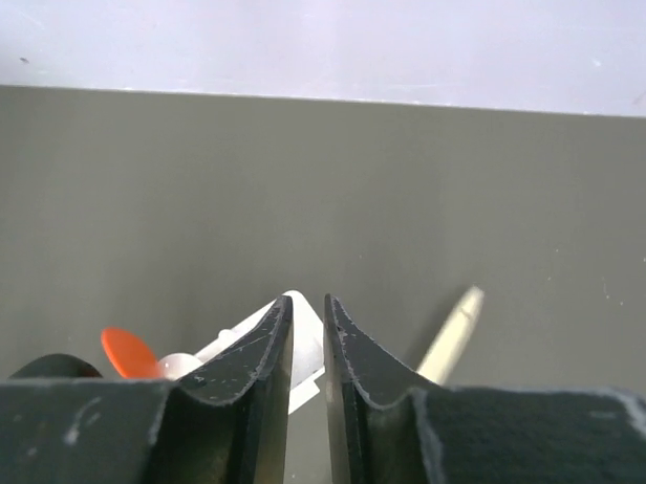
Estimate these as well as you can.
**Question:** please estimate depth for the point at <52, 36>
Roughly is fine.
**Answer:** 37 centimeters

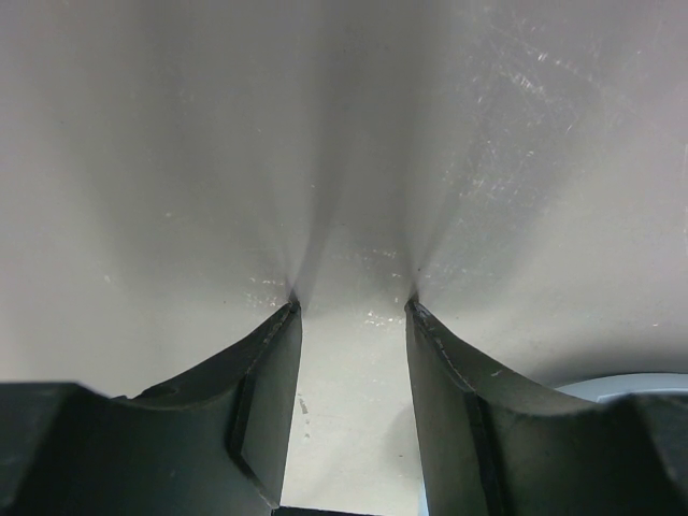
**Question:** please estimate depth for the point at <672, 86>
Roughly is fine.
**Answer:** 9 centimeters

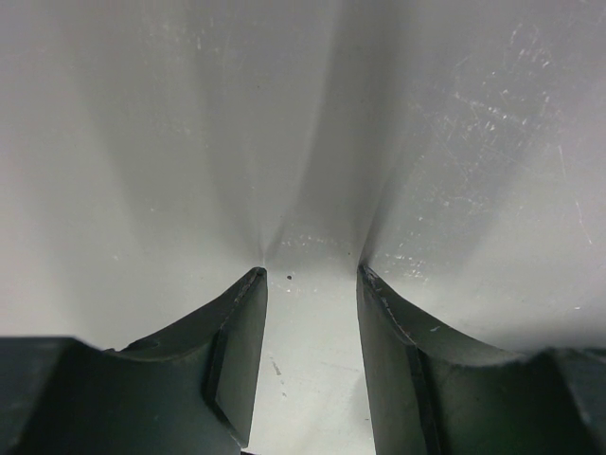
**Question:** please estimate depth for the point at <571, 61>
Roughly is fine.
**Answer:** 9 centimeters

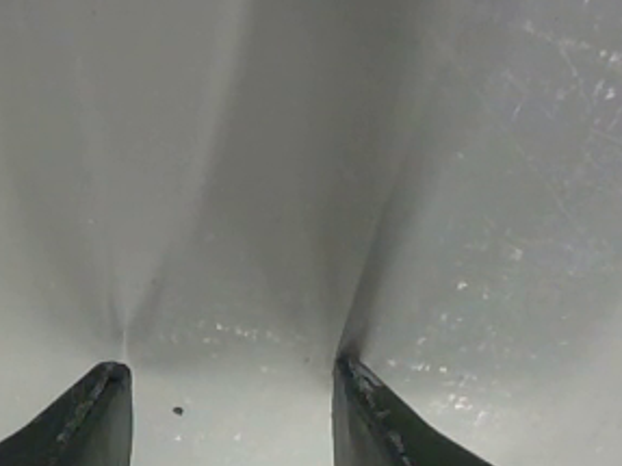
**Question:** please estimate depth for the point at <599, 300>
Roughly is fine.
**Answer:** 13 centimeters

